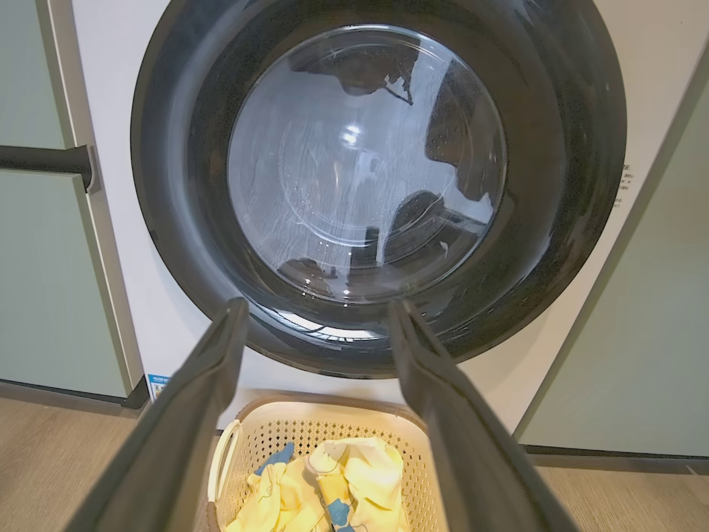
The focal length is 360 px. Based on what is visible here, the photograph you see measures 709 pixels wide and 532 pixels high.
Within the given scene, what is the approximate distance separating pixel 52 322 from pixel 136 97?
384 millimetres

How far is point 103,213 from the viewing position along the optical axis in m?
0.425

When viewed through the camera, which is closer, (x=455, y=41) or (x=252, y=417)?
(x=455, y=41)

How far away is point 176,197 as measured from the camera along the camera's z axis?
37.7cm

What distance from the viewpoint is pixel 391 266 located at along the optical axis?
462mm

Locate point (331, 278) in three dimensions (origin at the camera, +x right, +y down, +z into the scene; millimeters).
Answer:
(-31, 16, 467)

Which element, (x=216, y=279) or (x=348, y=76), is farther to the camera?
(x=216, y=279)

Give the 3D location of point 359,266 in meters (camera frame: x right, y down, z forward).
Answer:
(0.005, 0.001, 0.463)

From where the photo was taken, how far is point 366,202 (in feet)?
1.395

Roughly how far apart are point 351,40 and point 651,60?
0.272 meters

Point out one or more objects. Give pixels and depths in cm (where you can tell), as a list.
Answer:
- door (377, 184): 41.5 cm
- basket (322, 436)

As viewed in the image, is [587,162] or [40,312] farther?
[40,312]

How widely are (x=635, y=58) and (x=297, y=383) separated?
54.1 cm

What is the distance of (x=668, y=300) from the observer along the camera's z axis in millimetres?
470

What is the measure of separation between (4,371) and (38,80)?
1.672 ft

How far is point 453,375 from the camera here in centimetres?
7.5

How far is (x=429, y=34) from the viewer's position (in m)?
0.330

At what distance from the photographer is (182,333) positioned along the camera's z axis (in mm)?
497
